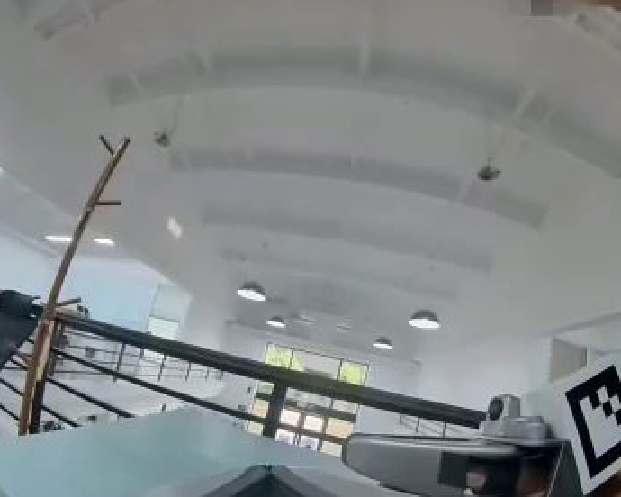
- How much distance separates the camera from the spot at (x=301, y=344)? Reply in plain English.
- Roughly 6.72 m from the viewpoint.
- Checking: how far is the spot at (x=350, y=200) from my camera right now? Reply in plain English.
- About 4.50 m from the camera.
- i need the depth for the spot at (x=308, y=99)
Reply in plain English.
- I'd estimate 3.16 m.
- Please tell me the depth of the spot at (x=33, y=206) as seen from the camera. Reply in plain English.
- Roughly 2.90 m from the viewpoint.
